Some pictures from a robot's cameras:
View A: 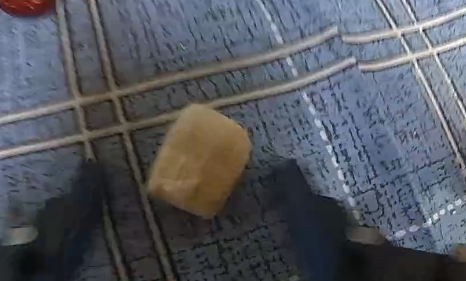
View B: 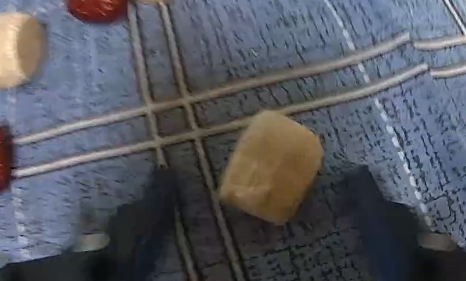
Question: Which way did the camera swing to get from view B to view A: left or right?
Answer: Right.

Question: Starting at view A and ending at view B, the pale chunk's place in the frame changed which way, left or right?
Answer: Right.

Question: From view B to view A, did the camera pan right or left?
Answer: Right.

